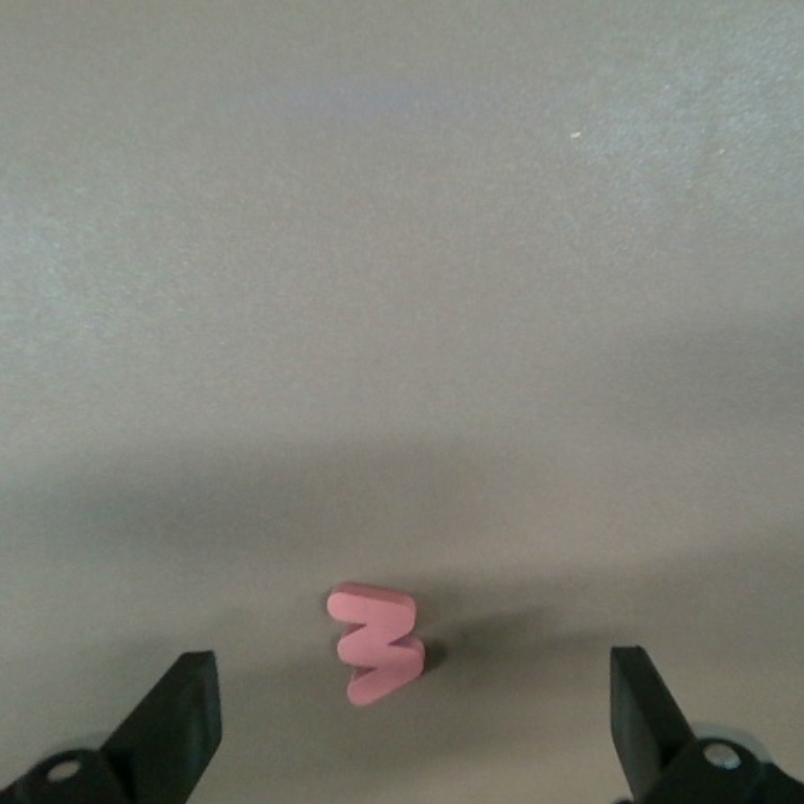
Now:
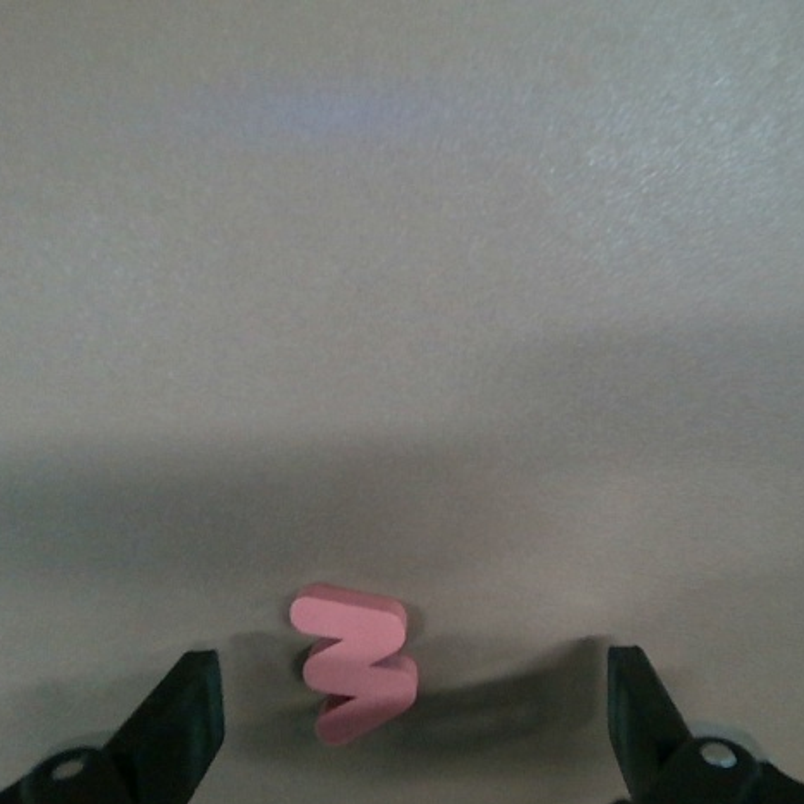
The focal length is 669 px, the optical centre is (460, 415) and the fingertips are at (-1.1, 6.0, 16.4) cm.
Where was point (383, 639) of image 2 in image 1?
[397, 624]
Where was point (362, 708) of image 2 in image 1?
[383, 676]
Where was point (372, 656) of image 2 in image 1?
[389, 637]
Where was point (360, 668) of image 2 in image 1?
[379, 647]
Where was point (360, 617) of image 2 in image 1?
[379, 607]
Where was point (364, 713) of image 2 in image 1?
[385, 679]
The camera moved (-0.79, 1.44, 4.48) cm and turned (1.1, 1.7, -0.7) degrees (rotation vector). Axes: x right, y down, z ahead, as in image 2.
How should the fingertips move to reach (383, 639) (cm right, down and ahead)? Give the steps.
In image 1: (397, 624)
Lens distortion: small
Without the rotation = (397, 624) rotated by (-1.1, -1.7, 0.7) degrees = (374, 638)
Parallax in x = 374 - 383 = -9 px, too small to triangulate
Depth by eye: about 14.6 cm
Right of the camera = (x - centre x) * depth / focal length = (383 - 460) * 14.6 / 669 = -1.7 cm
Down from the camera = (y - centre y) * depth / focal length = (639 - 415) * 14.6 / 669 = 4.9 cm
Offset = (right, down, depth) - fingertips = (-1.7, 4.9, 14.6) - (-1.1, 6.0, 16.4) = (-0.6, -1.1, -1.8) cm
Between the fingers? maybe
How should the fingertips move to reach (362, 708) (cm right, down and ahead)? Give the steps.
In image 1: (383, 676)
Lens distortion: small, but the parallax is too slight for a reliable depth
Depth by eye: about 14.9 cm
Right of the camera = (x - centre x) * depth / focal length = (362 - 460) * 14.9 / 669 = -2.2 cm
Down from the camera = (y - centre y) * depth / focal length = (708 - 415) * 14.9 / 669 = 6.5 cm
Offset = (right, down, depth) - fingertips = (-2.2, 6.5, 14.9) - (-1.1, 6.0, 16.4) = (-1.1, 0.5, -1.5) cm
Between the fingers? yes
